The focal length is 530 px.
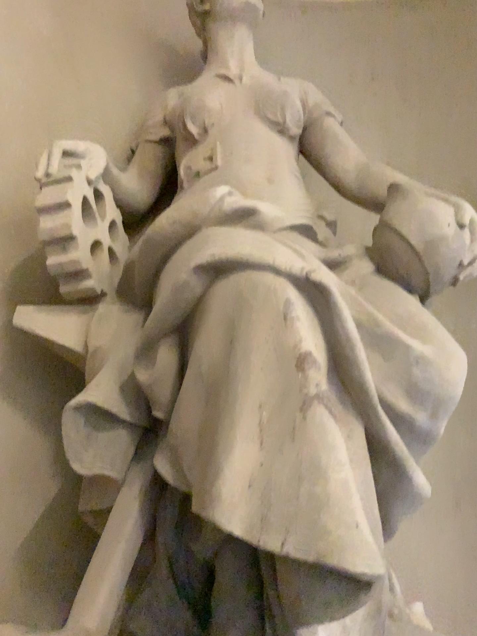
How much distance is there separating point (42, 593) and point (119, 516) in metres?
0.79

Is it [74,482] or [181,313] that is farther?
[74,482]

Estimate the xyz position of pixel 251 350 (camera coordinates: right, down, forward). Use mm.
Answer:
(23, 70, 1090)

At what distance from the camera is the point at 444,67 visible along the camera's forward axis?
319 cm

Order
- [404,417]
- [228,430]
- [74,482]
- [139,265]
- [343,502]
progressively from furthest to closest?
[74,482] → [139,265] → [404,417] → [228,430] → [343,502]

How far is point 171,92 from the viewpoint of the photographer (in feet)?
7.99

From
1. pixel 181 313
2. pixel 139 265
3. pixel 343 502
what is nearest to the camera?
pixel 343 502

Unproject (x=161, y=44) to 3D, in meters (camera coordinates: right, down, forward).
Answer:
(-0.44, -1.54, 3.01)

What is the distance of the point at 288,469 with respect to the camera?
971mm

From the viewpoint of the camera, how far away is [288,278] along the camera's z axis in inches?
46.1

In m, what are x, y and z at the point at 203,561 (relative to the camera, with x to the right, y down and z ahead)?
(-0.10, 0.68, 1.48)

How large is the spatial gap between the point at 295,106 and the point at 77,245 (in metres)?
1.21

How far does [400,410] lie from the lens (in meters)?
1.42

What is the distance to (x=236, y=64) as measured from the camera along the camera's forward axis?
2439 mm

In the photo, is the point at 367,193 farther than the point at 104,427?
Yes

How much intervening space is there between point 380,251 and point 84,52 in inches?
75.3

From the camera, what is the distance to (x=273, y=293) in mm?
1133

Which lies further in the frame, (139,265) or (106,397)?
(139,265)

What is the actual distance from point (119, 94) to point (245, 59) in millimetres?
721

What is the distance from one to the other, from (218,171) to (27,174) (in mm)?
874

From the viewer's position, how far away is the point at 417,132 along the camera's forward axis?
10.2 feet

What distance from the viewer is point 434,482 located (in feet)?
8.04

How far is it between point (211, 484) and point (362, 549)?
0.30 m
